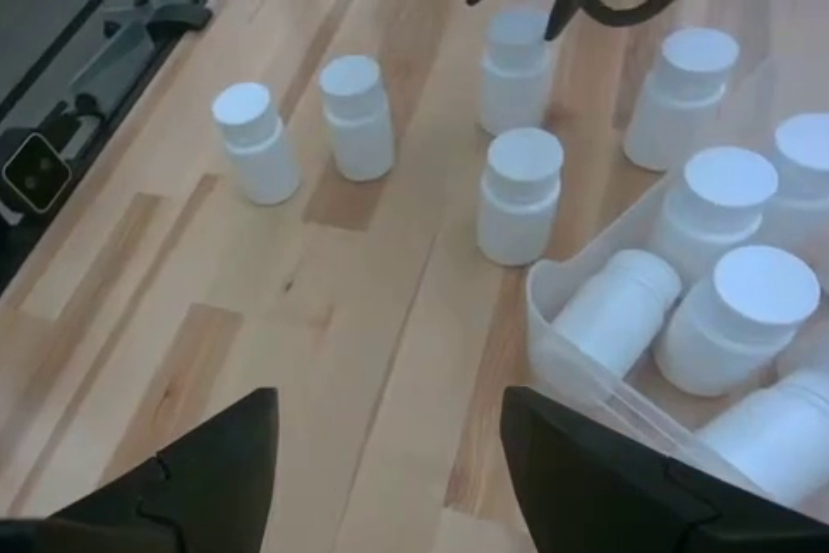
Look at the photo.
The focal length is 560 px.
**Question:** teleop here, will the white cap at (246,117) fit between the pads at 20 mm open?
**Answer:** No.

